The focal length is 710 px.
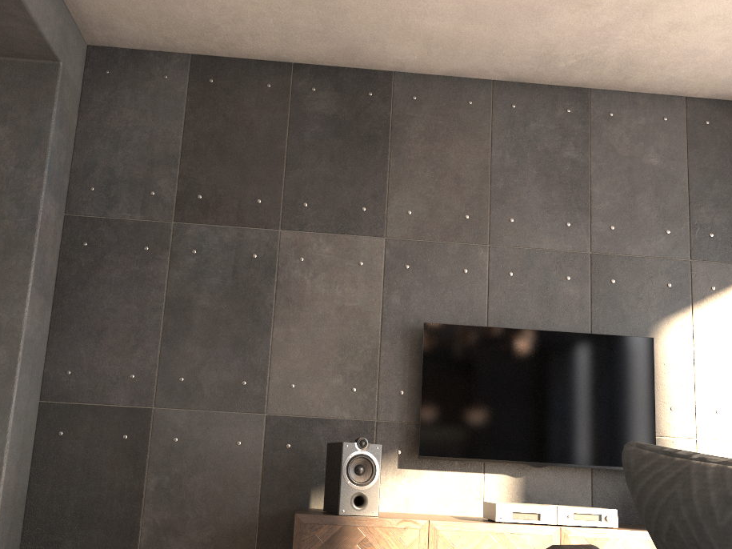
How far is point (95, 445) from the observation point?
11.7ft

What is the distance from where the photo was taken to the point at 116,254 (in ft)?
12.6

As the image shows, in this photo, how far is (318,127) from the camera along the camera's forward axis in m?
4.13

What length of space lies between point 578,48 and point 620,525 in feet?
8.30

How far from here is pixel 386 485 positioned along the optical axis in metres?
3.61

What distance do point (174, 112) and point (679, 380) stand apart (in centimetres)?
319

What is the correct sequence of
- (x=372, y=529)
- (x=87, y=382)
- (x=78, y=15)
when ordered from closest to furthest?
(x=372, y=529) → (x=87, y=382) → (x=78, y=15)

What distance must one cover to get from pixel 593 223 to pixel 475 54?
116 cm

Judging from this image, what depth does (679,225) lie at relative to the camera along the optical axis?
4.13 metres

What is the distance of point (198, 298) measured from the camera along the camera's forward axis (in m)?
3.81

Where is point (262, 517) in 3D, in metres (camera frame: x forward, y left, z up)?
(3.52, 0.53, -1.24)

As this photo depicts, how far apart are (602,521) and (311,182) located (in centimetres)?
233

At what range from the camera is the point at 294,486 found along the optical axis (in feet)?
11.7

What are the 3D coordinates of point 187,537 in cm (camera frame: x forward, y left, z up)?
(347, 91, -133)

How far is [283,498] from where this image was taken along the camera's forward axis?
3556 mm

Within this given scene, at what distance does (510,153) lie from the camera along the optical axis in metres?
4.17

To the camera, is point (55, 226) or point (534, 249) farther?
point (534, 249)

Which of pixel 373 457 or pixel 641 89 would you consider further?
pixel 641 89

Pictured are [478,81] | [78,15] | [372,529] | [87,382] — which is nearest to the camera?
[372,529]

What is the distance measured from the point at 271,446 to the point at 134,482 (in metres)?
0.72

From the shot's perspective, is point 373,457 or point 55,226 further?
point 55,226

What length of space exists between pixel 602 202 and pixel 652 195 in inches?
11.9

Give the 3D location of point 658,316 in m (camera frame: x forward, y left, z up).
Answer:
(3.97, -1.64, -0.24)
